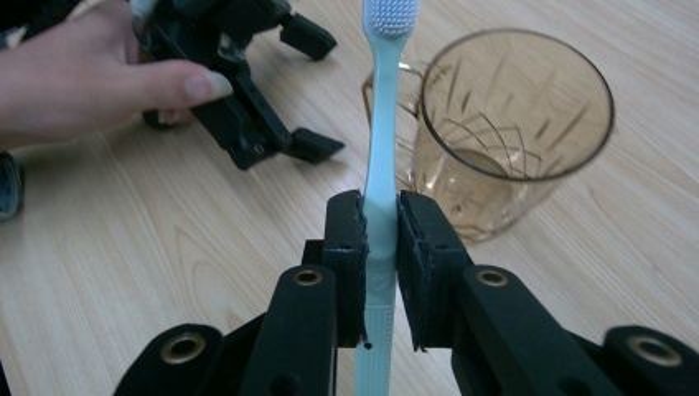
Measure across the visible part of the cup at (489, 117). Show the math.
Real size ≈ 12.1 cm
Endpoints: (407, 185), (573, 49)
Size in pixels = √((573 − 407)² + (185 − 49)²) = 215 px
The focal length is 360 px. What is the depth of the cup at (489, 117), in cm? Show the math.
Distance = focal length × real size / size in pixels = 360 × 12.1 / 215 = 20.3 cm
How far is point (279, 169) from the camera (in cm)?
25.8
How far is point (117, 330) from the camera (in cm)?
22.0
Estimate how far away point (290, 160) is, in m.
0.260
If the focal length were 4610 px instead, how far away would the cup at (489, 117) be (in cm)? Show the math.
Distance = focal length × real size / size in pixels = 4610 × 12.1 / 215 = 259.4 cm
